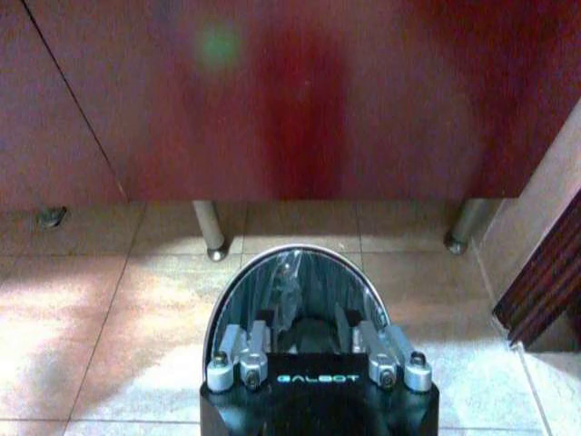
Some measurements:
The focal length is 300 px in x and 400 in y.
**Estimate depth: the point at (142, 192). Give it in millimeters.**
561 mm.

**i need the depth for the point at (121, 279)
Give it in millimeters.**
757 mm.

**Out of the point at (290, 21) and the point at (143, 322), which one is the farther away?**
The point at (143, 322).

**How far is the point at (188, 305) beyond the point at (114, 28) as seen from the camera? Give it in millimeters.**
334 mm.

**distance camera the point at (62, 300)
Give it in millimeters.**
737 mm.

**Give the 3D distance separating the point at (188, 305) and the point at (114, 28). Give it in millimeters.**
476 mm.

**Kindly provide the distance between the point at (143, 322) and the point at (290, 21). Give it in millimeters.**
604 mm.

